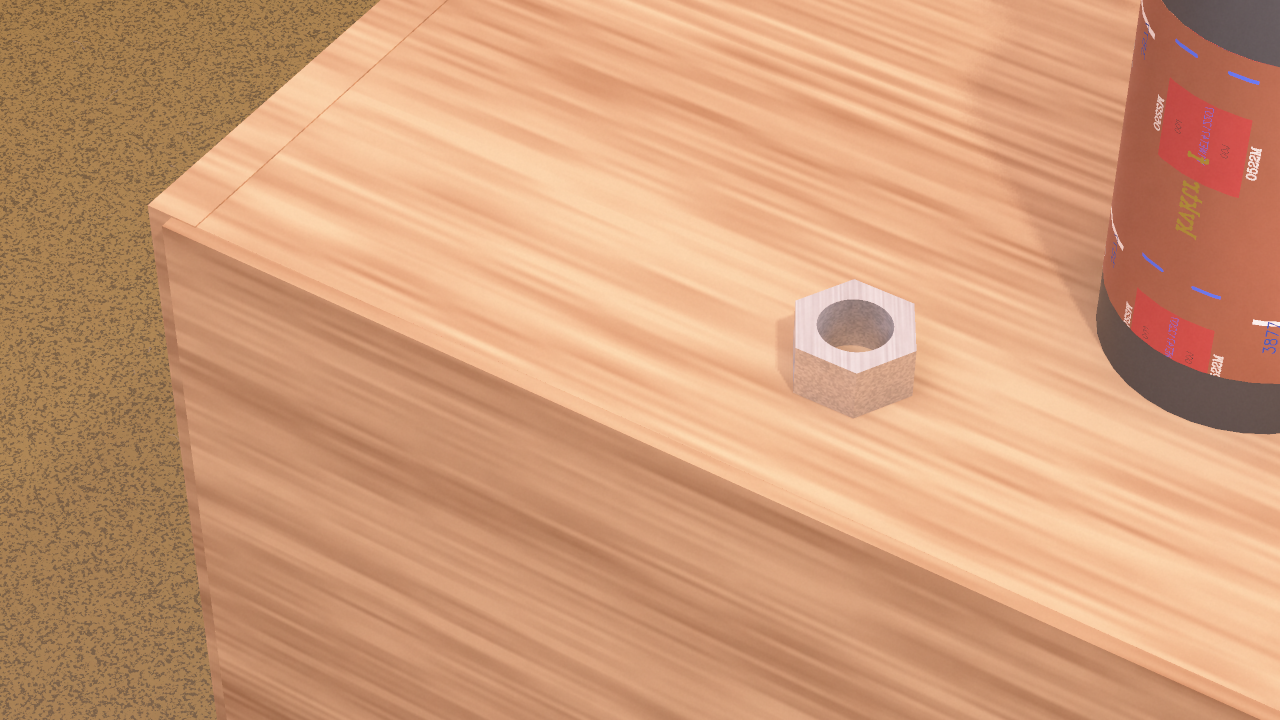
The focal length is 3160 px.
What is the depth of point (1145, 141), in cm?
64.3
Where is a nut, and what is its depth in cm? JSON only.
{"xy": [858, 326], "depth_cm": 68.7}
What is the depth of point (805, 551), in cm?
66.1
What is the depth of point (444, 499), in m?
0.722
